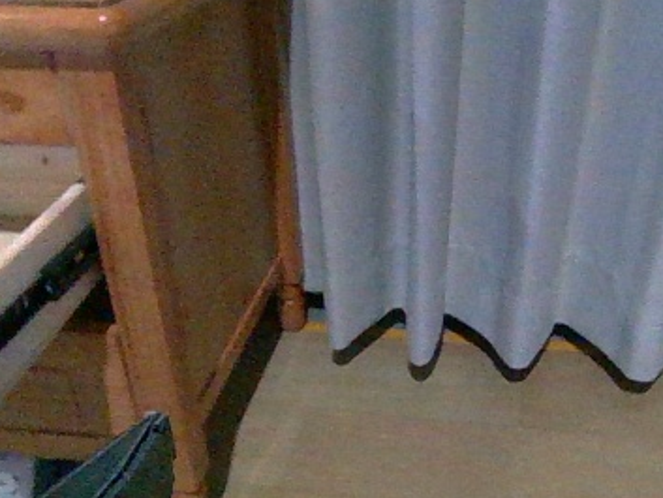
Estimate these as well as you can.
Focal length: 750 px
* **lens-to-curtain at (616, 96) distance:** 74.6 centimetres
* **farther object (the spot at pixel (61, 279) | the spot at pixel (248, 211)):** the spot at pixel (248, 211)
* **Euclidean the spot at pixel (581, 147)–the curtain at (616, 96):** 6.3 centimetres
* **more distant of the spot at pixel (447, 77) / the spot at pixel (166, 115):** the spot at pixel (447, 77)
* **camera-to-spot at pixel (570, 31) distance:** 69.6 centimetres
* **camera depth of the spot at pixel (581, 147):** 77.6 centimetres
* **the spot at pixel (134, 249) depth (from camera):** 54.4 centimetres
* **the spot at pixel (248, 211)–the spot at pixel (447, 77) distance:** 24.4 centimetres
